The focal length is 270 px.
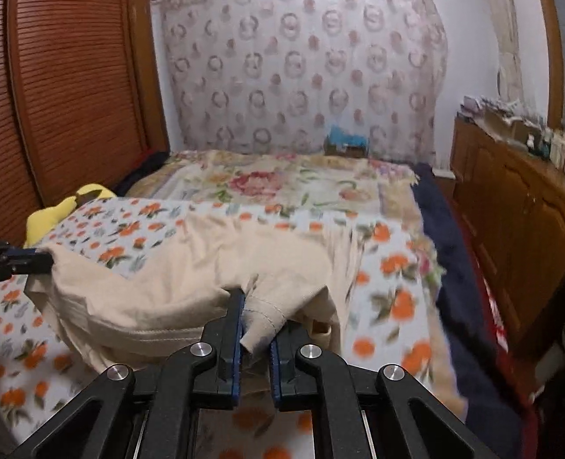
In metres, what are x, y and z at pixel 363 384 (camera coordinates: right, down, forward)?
(0.025, 0.045, 0.067)

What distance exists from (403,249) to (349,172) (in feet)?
3.268

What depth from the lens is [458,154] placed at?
1758 millimetres

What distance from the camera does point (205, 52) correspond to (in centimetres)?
182.6

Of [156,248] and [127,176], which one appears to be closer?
[156,248]

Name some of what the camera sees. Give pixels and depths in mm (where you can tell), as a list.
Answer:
- beige garment [172, 279]: 288 mm
- slatted wooden wardrobe [19, 90]
- floral quilt [282, 182]: 1240 mm

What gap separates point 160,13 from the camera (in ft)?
5.358

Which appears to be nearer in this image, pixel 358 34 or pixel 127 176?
pixel 127 176

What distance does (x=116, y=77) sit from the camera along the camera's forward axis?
1017 millimetres

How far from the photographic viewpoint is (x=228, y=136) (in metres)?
2.208

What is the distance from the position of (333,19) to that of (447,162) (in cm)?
143.0

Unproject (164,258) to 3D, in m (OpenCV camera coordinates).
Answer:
(-0.151, 0.038, 0.324)

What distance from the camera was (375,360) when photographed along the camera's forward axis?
21.8 centimetres

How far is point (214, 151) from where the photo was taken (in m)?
1.525

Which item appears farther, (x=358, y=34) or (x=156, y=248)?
(x=358, y=34)

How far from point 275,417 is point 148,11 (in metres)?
2.703

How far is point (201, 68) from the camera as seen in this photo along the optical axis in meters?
1.905

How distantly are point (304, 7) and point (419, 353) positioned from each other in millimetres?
2189
